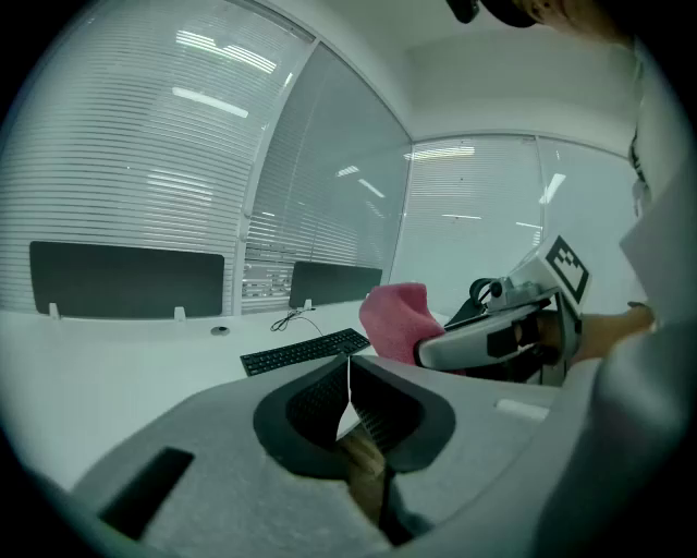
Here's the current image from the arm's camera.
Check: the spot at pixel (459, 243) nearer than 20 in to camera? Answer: No.
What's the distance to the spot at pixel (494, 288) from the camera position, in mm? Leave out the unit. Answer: 148
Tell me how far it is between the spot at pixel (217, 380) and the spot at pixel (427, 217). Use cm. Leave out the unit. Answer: 161.6
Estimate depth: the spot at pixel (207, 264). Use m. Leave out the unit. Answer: 0.475
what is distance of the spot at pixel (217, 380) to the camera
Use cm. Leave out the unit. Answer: 28.5
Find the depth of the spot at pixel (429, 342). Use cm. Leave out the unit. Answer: 11.1
